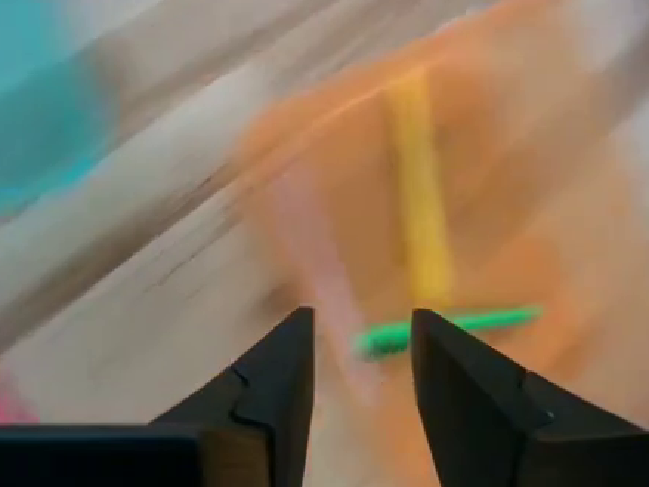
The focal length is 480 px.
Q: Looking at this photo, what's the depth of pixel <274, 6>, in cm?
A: 25.3 centimetres
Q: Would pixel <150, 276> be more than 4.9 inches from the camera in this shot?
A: yes
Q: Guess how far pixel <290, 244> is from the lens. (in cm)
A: 25.4 centimetres
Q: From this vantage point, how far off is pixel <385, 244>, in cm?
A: 27.5 centimetres
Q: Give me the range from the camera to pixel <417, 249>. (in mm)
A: 283 millimetres
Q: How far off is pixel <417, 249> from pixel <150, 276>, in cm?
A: 14.9 centimetres
